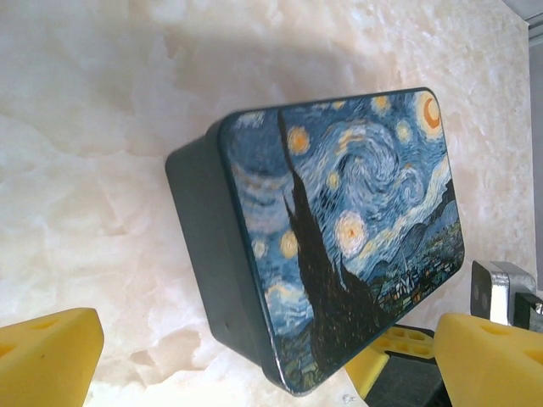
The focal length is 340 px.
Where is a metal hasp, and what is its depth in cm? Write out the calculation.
Location: (504, 298)
Edges: (471, 294), (536, 297)
Size in pixels = √((536 - 471)² + (297 - 294)²) = 65 px
Actual size ≈ 4.0 cm
Distance from the camera = focal length · actual size / size in pixels = 340 · 4.0 / 65 = 20.9 cm
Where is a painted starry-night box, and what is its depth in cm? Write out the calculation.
Location: (317, 211)
Edges: (296, 104), (343, 364)
Size in pixels = √((343 - 296)² + (364 - 104)²) = 264 px
Actual size ≈ 12.6 cm
Distance from the camera = focal length · actual size / size in pixels = 340 · 12.6 / 264 = 16.2 cm
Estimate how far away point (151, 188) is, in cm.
18.8
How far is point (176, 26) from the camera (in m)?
0.201
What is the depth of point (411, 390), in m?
0.200
